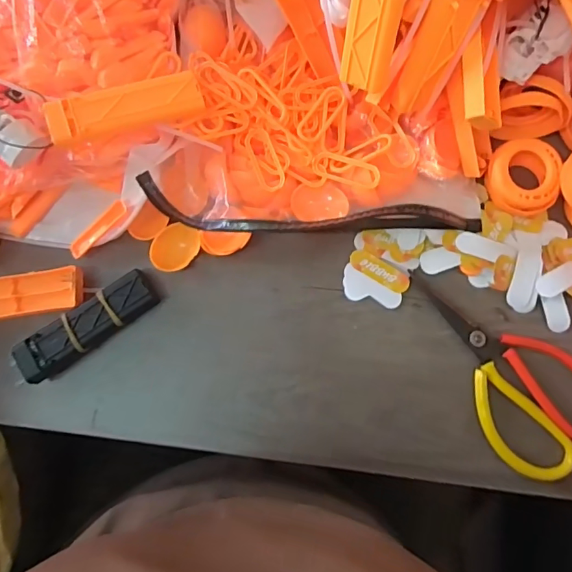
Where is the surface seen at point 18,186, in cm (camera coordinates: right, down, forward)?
(-21.3, -8.2, 37.7)

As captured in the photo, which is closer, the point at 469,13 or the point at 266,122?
the point at 469,13

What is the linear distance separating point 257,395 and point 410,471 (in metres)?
0.132

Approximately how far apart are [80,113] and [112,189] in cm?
7.2

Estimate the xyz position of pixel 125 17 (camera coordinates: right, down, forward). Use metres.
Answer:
(-0.124, -0.209, 0.342)

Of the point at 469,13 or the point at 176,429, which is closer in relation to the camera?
the point at 469,13

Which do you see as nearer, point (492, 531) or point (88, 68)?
point (88, 68)

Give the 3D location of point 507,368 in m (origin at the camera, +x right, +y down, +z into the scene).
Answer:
(0.172, 0.061, 0.369)

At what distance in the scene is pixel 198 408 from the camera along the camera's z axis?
0.392 m

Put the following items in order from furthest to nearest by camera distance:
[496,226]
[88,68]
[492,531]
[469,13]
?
[492,531], [496,226], [88,68], [469,13]

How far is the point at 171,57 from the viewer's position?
36.3cm

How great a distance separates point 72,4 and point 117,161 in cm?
11.7

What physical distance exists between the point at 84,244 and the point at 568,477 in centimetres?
41.5

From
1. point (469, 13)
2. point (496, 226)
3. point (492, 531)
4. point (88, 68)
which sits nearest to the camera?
point (469, 13)

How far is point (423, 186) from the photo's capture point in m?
0.374

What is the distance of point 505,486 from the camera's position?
14.65 inches

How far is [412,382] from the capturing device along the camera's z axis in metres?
0.382

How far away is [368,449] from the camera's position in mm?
386

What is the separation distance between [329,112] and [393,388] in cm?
22.5

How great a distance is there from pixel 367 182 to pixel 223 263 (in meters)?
0.137

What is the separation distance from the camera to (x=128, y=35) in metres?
0.348

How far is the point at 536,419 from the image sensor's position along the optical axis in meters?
0.364

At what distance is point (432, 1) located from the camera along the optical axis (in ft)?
0.881
